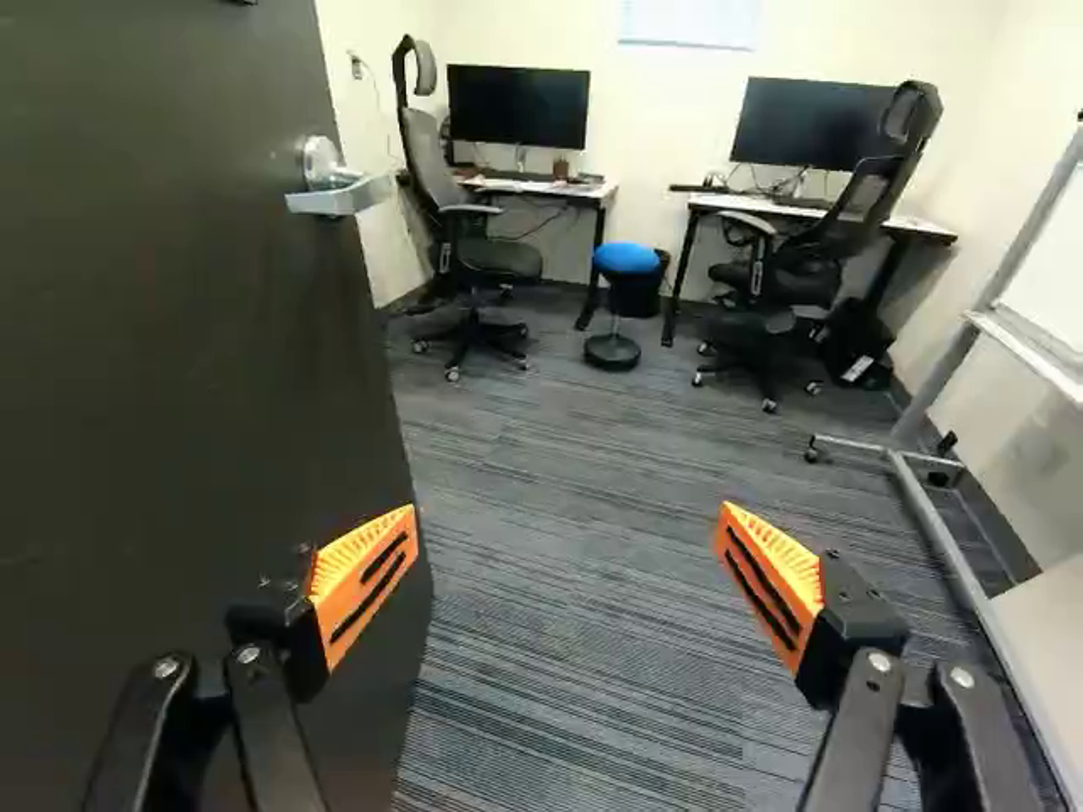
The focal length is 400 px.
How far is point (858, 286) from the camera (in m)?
2.405
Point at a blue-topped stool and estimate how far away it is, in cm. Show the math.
Pixel: (633, 269)
Opposite edges: (608, 370), (634, 244)
Apparent size = sqrt((634 - 608)^2 + (370 - 244)^2) = 129 px
True size ≈ 61.3 cm
Distance from the camera = focal length * true size / apparent size = 400 * 61.3 / 129 = 190.1 cm
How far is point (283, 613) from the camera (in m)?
0.114
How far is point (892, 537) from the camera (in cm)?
135.1
